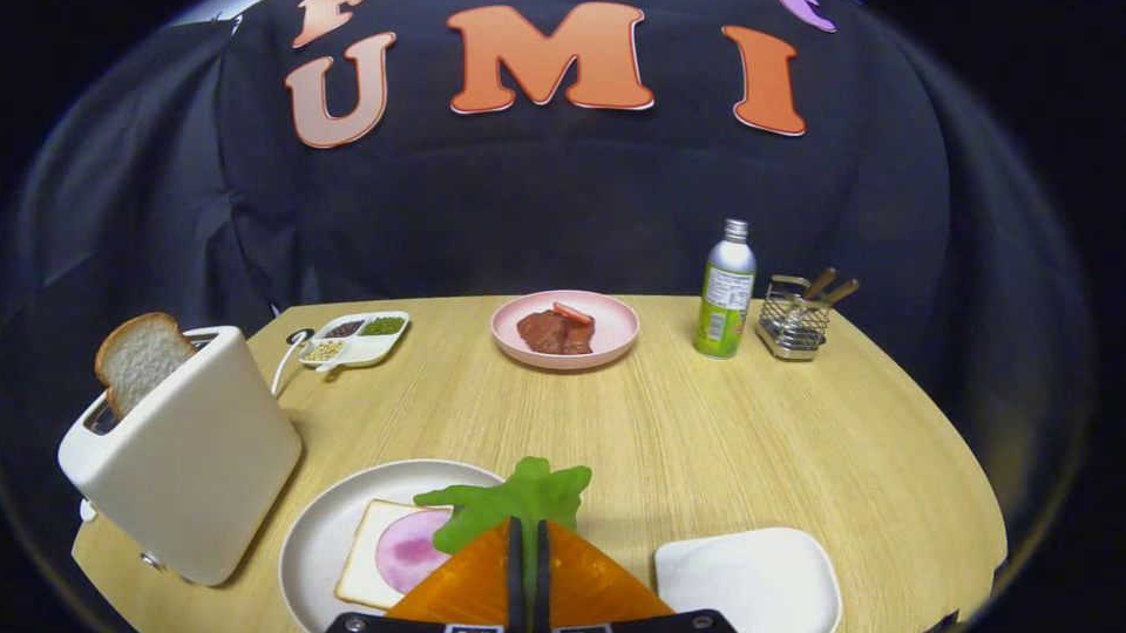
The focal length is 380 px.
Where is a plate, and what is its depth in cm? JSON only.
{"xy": [617, 325], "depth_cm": 54.4}
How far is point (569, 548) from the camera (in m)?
0.11
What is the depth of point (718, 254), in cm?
41.1
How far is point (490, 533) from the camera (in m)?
0.12
